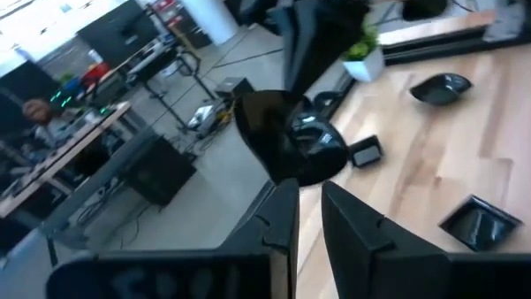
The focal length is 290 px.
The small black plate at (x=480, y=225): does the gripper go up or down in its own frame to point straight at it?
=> Down.
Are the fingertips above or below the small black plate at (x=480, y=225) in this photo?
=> Above.
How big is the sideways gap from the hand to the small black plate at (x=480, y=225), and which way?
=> Right by 22.5 centimeters.
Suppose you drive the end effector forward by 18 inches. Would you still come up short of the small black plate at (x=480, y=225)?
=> Nope.
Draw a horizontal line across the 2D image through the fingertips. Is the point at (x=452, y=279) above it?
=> Nope.
